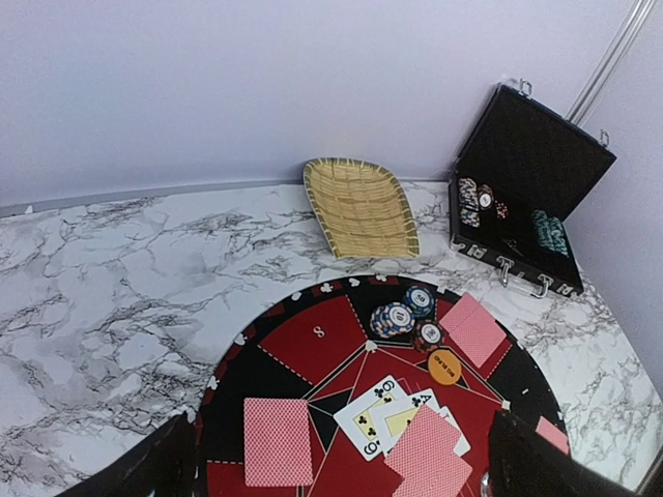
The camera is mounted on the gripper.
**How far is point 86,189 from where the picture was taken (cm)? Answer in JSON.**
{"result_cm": 44.4}

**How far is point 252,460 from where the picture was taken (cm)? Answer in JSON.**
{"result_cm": 28.4}

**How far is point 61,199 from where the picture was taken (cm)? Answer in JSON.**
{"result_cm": 42.2}

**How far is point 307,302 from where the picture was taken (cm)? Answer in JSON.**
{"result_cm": 42.7}

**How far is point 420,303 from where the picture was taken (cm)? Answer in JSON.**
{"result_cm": 44.5}

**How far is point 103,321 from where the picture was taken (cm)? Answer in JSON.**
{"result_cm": 33.5}

